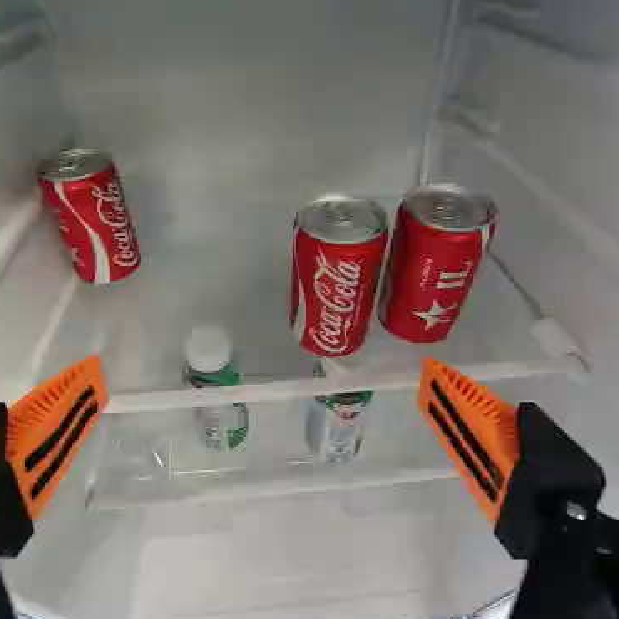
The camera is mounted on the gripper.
Say which is more distant from the camera: the small bottle at (209, 357) or the red cylindrical metal can at (340, 231).
Answer:
the small bottle
Width of the red cylindrical metal can at (340, 231) please. [cm] No need to be exact.
Answer:
5 centimeters
